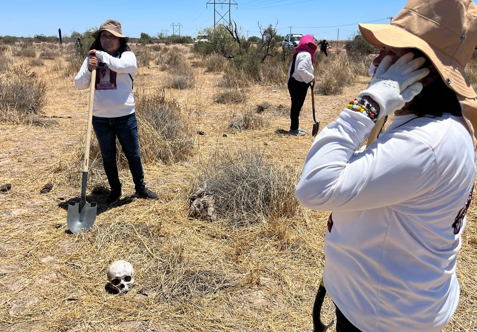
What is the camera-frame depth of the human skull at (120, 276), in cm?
274.6
